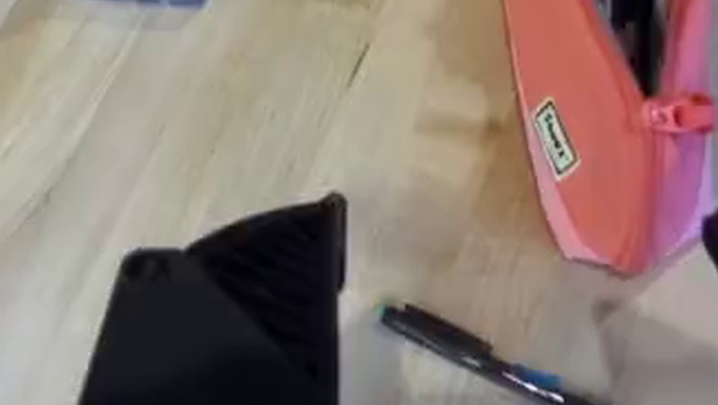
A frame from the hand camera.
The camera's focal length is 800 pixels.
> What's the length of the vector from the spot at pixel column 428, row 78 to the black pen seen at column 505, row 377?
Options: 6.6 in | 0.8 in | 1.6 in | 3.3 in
6.6 in
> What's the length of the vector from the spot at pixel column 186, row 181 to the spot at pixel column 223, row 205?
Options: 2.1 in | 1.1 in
1.1 in
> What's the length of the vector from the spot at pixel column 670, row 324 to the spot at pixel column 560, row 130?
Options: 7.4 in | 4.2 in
4.2 in
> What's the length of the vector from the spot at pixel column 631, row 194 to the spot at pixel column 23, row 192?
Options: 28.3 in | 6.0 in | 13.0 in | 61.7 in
13.0 in
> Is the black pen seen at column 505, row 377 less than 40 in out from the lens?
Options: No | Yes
Yes
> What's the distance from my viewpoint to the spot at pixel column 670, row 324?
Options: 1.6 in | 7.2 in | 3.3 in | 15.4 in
15.4 in
